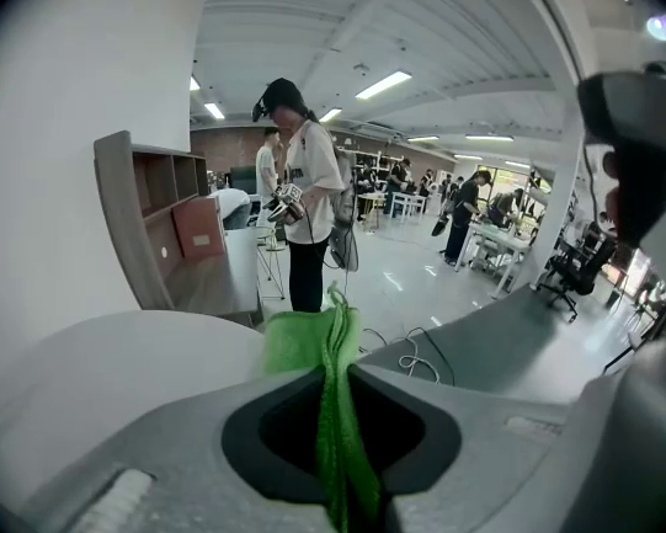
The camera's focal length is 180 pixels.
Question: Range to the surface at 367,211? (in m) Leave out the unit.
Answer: 3.920

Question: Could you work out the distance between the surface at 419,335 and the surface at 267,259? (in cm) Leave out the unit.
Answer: 196.4

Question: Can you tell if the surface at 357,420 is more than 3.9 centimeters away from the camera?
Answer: Yes.

